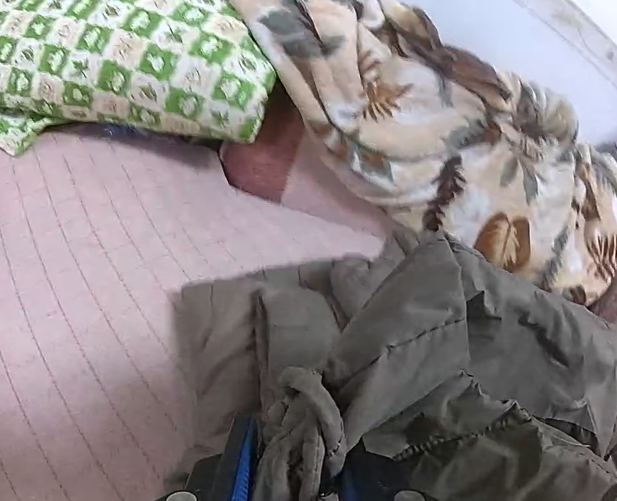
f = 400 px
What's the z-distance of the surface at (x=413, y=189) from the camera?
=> Roughly 23.2 inches.
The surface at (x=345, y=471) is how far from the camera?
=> Maybe 3.2 inches.
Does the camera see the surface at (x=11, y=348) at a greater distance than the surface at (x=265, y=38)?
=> No.
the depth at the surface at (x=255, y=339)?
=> Its depth is about 11.7 inches.
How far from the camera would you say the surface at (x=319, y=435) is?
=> Roughly 3.4 inches from the viewpoint.
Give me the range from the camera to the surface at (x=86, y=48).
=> 15.5 inches.
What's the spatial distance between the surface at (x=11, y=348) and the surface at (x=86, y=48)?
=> It comes to 14.0 inches.
